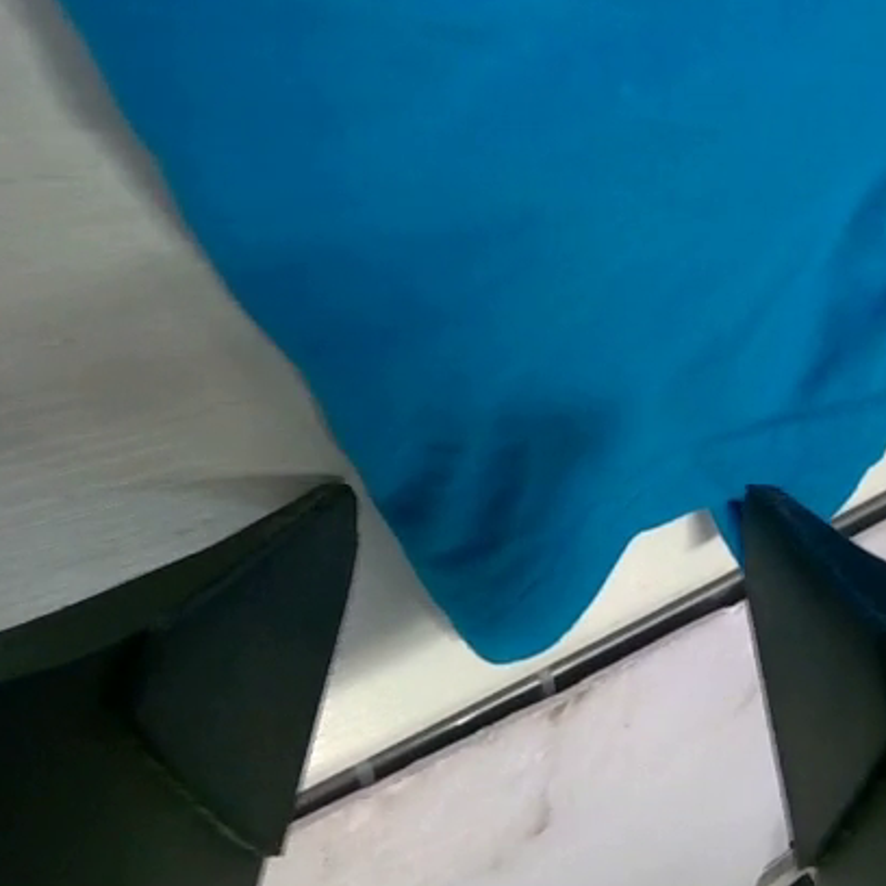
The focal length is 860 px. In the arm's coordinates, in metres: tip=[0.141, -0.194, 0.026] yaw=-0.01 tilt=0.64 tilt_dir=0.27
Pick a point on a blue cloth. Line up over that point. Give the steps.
Blue cloth: pixel (615, 190)
Going straight down, the gripper lands at: (494, 450)
Offset right in the picture ≈ 0.026 m
Offset up in the picture ≈ 0.046 m
Picture right, in the arm's axes = (cos(yaw), sin(yaw)) = (cos(-0.01), sin(-0.01)) = (1.000, -0.010)
Picture up, in the arm's axes = (-sin(yaw), cos(yaw)) = (0.010, 1.000)
Move = offset right · picture right + offset up · picture up = 0.026 · (1.000, -0.010) + 0.046 · (0.010, 1.000) = (0.026, 0.046) m
New position = tip + move = (0.141, -0.194) + (0.026, 0.046) = (0.167, -0.148) m
Length of the move = √(0.026² + 0.046²) = 0.053 m
Lined up to begin with (within 0.02 m)? 0.053 ≥ 0.02, so no
